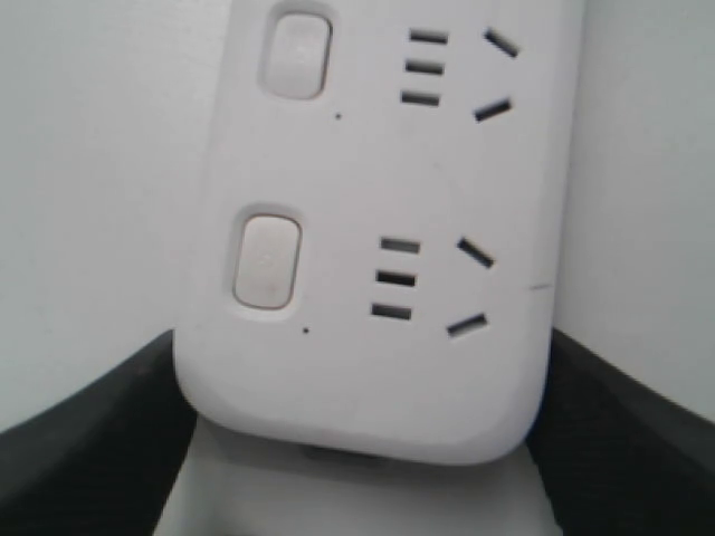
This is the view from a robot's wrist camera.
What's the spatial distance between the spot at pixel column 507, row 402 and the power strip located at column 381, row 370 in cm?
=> 2.2 centimetres
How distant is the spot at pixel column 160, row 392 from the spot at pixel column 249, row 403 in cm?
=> 1.7 centimetres
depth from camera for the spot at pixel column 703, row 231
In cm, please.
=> 13.0 centimetres
